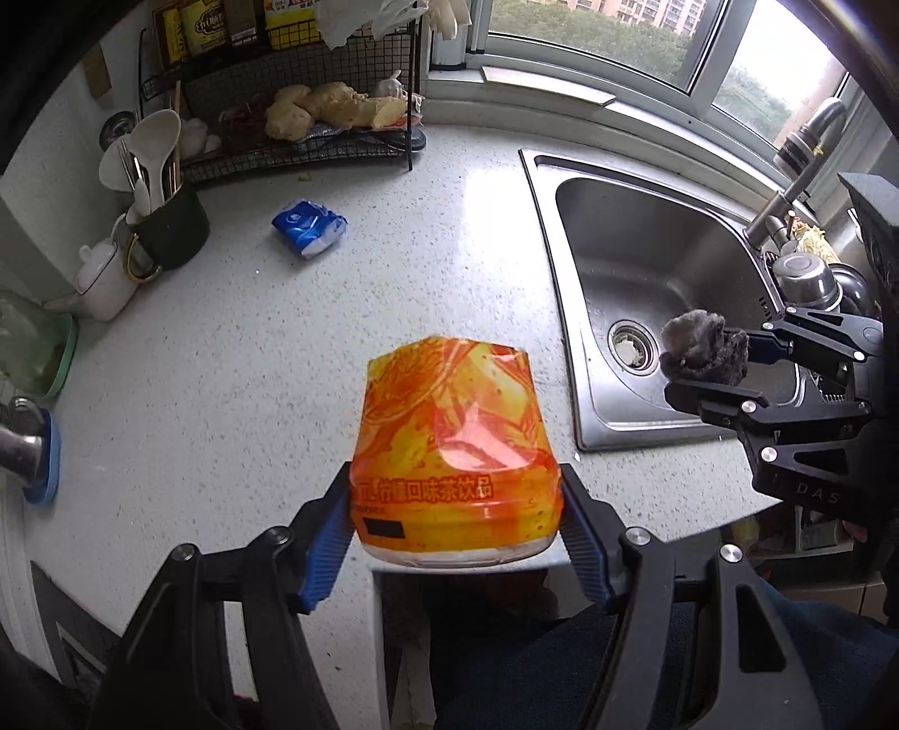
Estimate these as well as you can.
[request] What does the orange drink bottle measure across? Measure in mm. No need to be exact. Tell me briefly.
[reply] About 61 mm, judging by the image.
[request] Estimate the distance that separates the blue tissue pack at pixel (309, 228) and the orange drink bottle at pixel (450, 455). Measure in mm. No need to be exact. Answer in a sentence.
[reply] It comes to 271 mm.
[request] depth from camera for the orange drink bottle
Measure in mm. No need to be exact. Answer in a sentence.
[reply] The orange drink bottle sits about 89 mm away.
